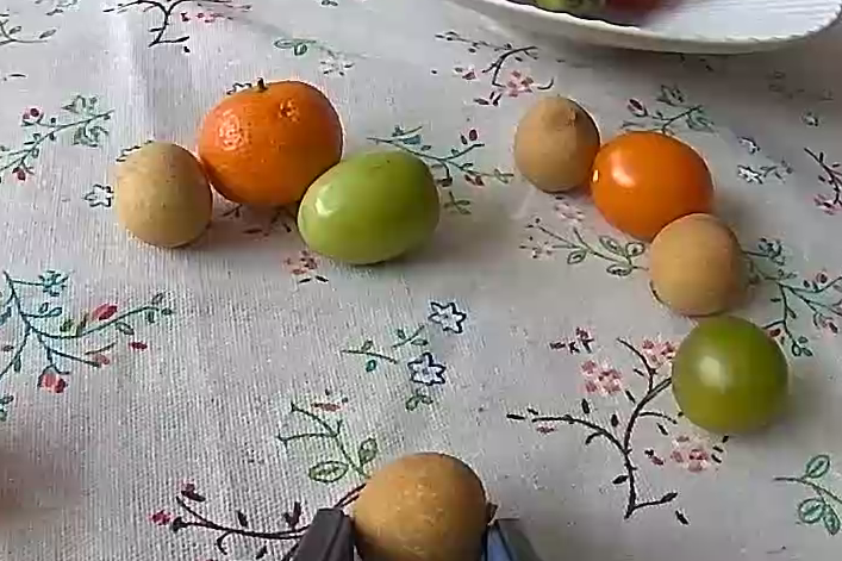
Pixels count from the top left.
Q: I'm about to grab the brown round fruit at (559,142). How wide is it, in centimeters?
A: Roughly 2.4 centimeters.
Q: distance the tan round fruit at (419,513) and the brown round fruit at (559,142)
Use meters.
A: They're about 0.134 meters apart.
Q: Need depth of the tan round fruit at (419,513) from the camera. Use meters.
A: 0.148 meters, roughly.
